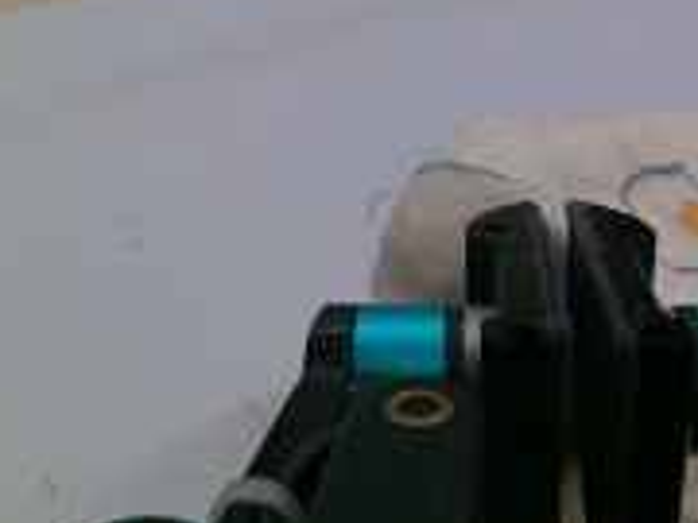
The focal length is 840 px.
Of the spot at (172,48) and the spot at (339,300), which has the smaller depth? The spot at (339,300).
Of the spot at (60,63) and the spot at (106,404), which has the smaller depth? The spot at (106,404).
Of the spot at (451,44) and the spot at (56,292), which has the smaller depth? The spot at (56,292).
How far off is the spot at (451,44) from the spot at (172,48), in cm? About 9.8 cm.
